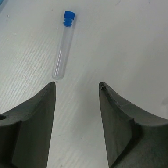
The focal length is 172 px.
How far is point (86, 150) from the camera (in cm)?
20.9
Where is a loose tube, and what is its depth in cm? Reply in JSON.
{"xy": [63, 46], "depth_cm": 21.5}
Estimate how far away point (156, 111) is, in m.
0.209
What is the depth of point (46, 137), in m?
0.105
